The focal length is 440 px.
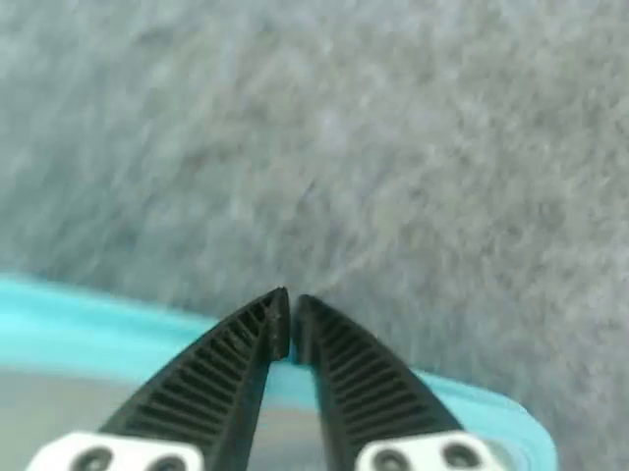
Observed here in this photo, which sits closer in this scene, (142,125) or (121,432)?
(121,432)

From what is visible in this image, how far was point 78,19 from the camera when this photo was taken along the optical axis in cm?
10.5

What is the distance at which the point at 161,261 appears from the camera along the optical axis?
11.8cm

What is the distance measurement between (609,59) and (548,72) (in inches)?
0.75

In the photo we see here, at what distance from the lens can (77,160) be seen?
0.364 feet

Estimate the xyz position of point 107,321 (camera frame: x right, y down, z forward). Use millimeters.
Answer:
(-55, 21, 112)

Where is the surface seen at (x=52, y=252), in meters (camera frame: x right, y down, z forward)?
(-0.070, 0.004, 0.114)

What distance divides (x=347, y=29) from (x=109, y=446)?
0.10 m

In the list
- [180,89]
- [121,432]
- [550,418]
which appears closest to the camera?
[121,432]

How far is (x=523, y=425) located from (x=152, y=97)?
0.460 ft

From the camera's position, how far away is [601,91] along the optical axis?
0.13 meters

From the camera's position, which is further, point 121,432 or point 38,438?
point 38,438

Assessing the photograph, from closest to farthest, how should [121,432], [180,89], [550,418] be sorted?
1. [121,432]
2. [180,89]
3. [550,418]

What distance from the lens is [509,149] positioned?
0.413ft

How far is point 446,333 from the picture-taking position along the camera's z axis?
5.26 inches

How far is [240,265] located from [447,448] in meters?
0.07

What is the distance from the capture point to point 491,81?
4.79 inches

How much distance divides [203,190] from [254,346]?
43 mm

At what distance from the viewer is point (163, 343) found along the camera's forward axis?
4.48 inches

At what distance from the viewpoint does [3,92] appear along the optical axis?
106mm

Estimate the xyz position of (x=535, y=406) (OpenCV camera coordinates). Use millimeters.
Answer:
(67, 55, 143)

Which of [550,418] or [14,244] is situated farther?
[550,418]

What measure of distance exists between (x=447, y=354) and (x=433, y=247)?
3.4cm
